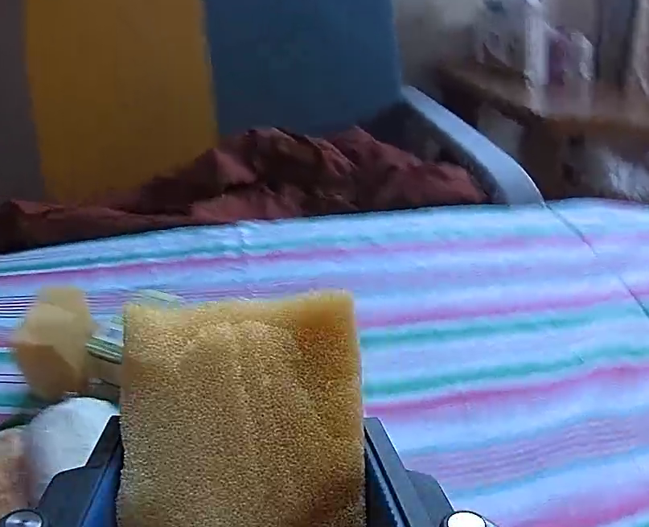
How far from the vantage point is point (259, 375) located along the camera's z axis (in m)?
0.105

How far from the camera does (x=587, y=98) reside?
97.6cm

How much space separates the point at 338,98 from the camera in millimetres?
936

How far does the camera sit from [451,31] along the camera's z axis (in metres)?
1.212

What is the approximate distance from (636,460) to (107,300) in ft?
1.321

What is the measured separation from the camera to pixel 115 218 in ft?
1.607

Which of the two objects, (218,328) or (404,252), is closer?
(218,328)

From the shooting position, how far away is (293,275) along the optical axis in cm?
40.7

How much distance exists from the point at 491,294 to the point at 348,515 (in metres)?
0.318

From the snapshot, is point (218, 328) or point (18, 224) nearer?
point (218, 328)

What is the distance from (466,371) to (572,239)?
24.2cm

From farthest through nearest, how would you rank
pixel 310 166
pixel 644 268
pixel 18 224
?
pixel 310 166 → pixel 18 224 → pixel 644 268

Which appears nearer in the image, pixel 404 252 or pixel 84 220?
pixel 404 252

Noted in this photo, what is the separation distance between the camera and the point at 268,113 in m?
0.925

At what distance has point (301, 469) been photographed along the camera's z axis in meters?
0.096

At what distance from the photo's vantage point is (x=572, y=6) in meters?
1.211

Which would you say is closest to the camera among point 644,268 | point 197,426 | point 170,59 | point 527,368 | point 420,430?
point 197,426

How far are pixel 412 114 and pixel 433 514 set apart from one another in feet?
2.966

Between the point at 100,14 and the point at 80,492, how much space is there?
1.003 m

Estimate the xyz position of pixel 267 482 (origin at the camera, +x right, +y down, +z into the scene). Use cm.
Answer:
(-1.1, 4.5, 9.4)

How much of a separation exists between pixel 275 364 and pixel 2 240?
0.494 m

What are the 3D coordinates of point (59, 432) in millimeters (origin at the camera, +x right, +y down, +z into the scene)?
(-128, 83, 207)

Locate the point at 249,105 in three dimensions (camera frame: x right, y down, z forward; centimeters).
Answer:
(-13.7, -30.6, 91.6)
